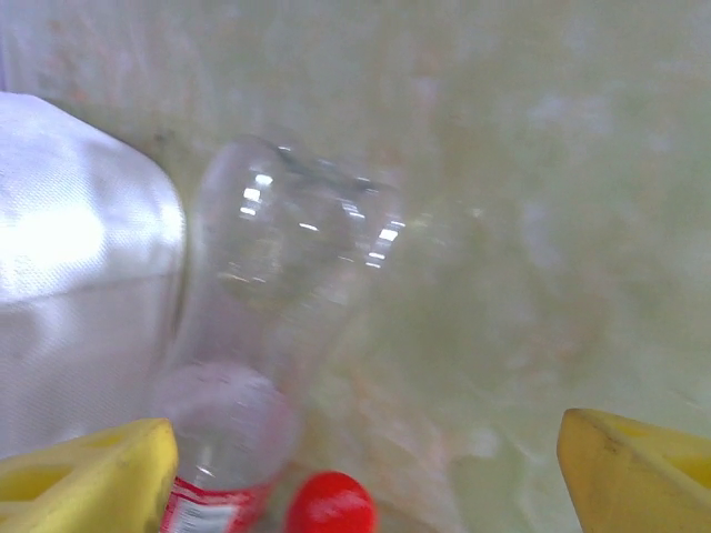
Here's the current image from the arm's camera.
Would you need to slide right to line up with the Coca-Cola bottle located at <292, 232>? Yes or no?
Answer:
no
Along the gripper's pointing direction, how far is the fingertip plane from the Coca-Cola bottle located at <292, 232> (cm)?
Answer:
10.1
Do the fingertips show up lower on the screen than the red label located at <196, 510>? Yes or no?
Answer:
no
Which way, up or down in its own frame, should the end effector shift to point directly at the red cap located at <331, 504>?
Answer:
down
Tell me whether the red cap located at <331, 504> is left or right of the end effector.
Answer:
left
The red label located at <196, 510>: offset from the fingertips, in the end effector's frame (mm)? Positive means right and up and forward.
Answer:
-61, -74, 36
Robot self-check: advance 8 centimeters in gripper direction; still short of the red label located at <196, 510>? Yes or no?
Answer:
no
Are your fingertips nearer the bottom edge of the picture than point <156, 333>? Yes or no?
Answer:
yes
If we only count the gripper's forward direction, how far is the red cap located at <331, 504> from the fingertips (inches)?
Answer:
1.1
